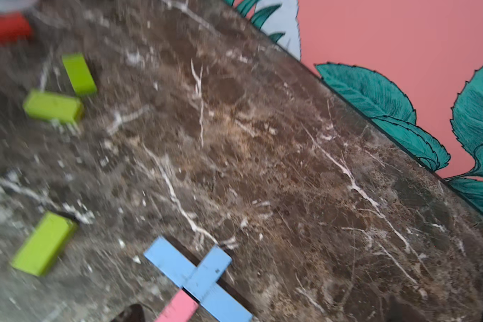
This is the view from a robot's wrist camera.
Input: If the arm must approach the lime green block @ <34, 259> from the side without crossing over the pink block @ <175, 315> in the image, should it come from the left or right?
Output: left
Input: Where would the lime green block @ <34, 259> land, top or bottom, once the image is given a quarter-turn counterclockwise?
Output: bottom
Input: Judging by the camera image, is 'the gripper is not to the left of the light blue block @ <213, 265>' false or true?
Output: true
